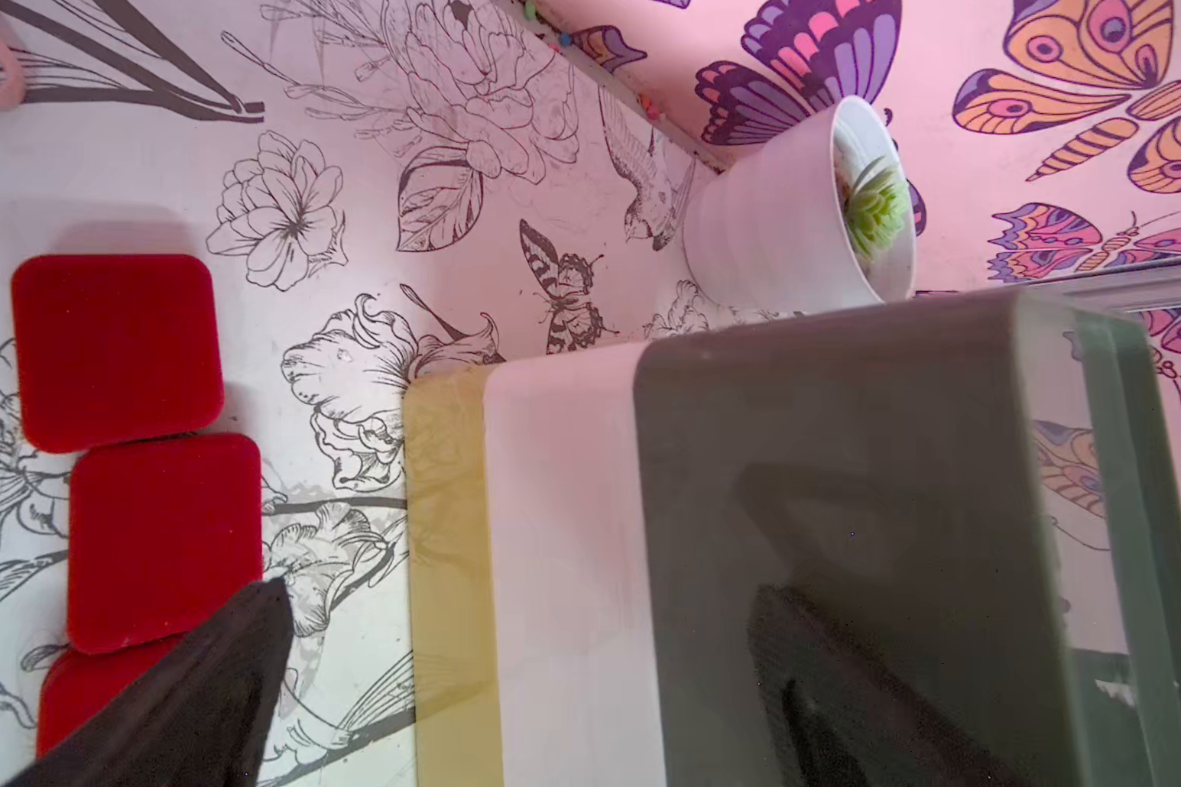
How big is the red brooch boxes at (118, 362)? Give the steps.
Physical size ≈ 5.8 cm
Endpoints: (109, 254), (125, 441)
Size in pixels = √((125 − 109)² + (441 − 254)²) = 188 px
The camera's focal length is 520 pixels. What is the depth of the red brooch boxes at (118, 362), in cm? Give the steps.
Depth = focal length × physical size ÷ size in pixels = 520 × 5.8 ÷ 188 = 16.0 cm
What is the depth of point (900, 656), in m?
0.076
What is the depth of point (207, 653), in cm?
7.3
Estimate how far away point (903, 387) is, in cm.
7.7
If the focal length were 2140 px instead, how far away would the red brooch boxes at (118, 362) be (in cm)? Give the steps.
Depth = focal length × physical size ÷ size in pixels = 2140 × 5.8 ÷ 188 = 66.0 cm
